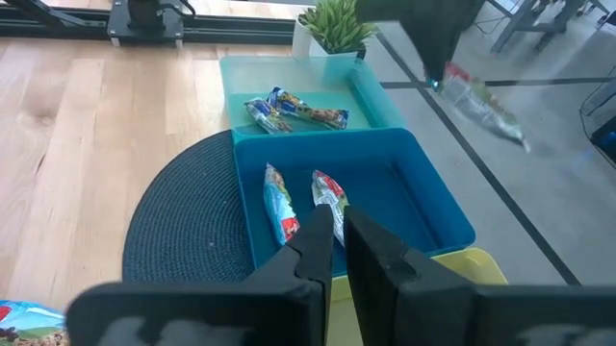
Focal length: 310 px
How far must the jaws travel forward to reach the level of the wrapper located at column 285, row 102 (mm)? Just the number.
432

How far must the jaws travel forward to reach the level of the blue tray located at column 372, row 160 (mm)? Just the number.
374

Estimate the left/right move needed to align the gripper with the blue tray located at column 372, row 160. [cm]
right 9.3

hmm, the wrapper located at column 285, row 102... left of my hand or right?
left

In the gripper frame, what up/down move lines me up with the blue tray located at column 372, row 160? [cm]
down 10.2

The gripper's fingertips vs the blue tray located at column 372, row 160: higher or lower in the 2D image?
lower

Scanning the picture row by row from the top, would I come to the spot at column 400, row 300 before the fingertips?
no

